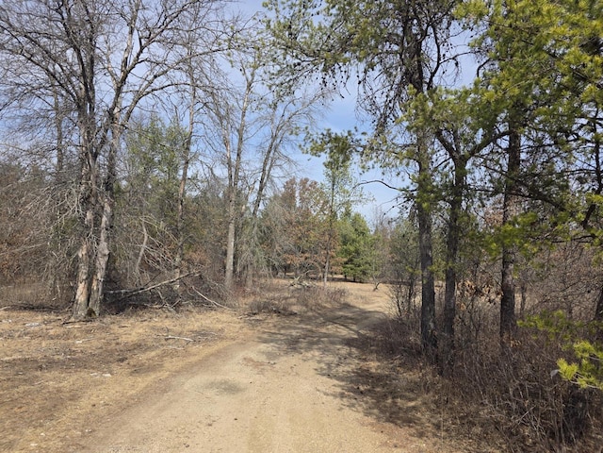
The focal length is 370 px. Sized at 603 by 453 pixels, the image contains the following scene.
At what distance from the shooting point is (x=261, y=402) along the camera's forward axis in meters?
5.73

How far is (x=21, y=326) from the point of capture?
29.4 ft

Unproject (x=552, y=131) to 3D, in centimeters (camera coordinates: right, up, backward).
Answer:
(256, 97, -374)

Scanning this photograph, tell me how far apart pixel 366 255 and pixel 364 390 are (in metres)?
32.8

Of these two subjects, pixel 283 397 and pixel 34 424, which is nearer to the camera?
pixel 34 424

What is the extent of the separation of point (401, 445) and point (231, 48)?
9.81 metres

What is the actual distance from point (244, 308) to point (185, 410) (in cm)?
968

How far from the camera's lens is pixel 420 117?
462cm

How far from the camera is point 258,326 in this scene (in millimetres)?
12172

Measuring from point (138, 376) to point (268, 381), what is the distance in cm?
231

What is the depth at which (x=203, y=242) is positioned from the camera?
16.4 metres

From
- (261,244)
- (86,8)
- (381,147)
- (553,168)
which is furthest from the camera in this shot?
(261,244)

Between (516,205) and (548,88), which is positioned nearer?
(548,88)

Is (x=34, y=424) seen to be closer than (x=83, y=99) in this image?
Yes

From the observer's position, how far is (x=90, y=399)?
530cm

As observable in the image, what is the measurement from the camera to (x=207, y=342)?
941 centimetres

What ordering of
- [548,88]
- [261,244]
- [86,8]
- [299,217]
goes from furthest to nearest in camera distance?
1. [299,217]
2. [261,244]
3. [86,8]
4. [548,88]

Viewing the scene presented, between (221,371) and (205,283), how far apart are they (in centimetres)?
732

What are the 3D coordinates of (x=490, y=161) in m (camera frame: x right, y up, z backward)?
(2.63, 0.90, -5.12)

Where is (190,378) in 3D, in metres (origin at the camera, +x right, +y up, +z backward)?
(-1.97, -2.70, -6.52)

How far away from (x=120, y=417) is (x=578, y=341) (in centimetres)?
535

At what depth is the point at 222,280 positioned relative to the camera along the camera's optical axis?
18.0 m

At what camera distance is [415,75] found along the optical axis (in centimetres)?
815
